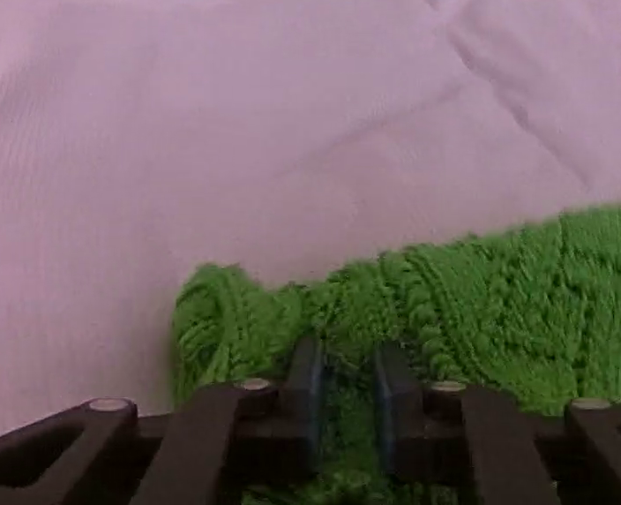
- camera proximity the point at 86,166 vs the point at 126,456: the point at 126,456
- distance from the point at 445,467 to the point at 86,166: 15.3 cm
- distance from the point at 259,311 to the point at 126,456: 6.1 cm
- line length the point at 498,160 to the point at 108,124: 17.5 cm
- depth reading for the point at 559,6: 49.5 cm
